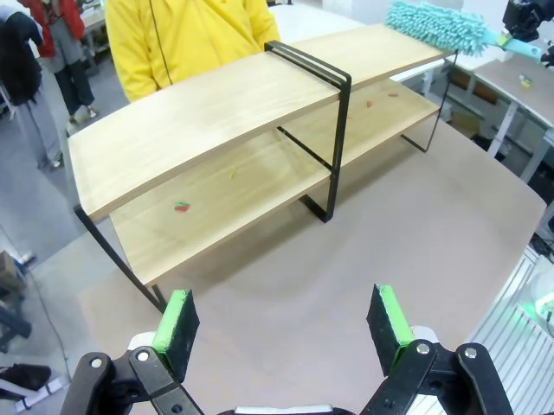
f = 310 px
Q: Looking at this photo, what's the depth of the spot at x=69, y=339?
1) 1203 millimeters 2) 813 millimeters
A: 1)
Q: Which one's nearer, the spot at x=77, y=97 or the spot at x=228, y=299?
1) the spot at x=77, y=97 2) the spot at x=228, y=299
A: 2)
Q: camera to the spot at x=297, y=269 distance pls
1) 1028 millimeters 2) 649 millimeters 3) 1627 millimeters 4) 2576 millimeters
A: 2)
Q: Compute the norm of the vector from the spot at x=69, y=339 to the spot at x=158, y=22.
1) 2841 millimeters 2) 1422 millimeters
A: 2)
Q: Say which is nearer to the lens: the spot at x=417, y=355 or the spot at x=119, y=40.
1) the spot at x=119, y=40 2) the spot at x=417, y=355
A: 2)
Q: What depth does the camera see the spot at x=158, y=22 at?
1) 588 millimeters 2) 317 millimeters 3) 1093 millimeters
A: 1)
